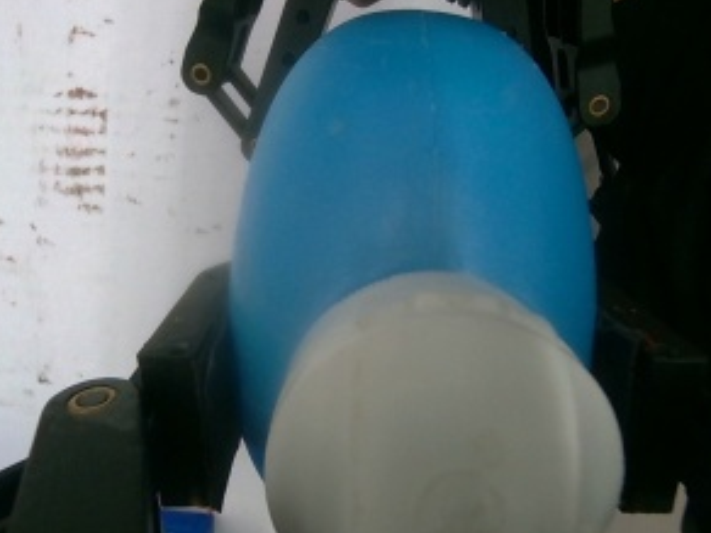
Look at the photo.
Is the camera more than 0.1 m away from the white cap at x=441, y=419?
No.

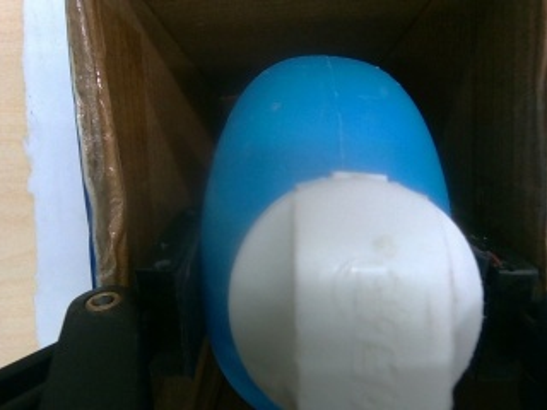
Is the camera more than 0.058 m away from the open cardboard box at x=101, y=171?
Yes.

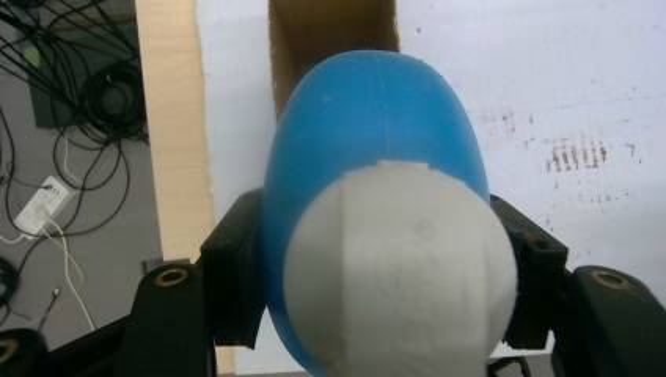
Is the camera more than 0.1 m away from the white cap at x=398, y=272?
No.

